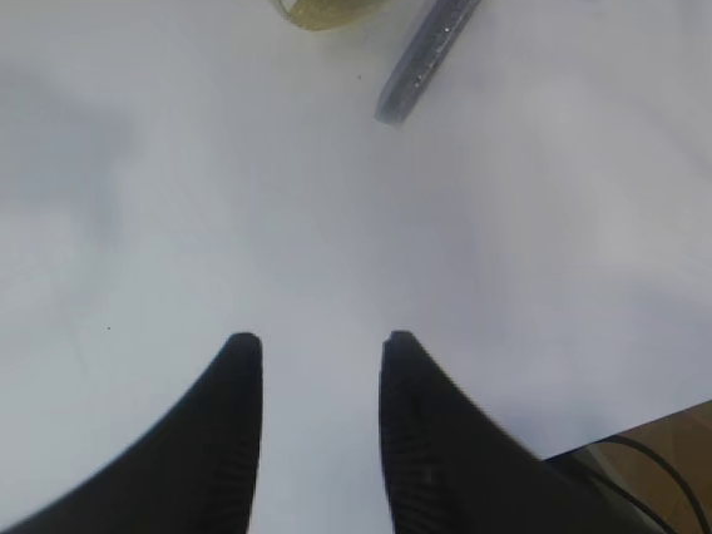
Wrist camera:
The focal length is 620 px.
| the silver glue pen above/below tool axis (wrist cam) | up: 4.2 cm |
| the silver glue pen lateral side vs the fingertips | right |
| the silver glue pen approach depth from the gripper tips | 23.0 cm |
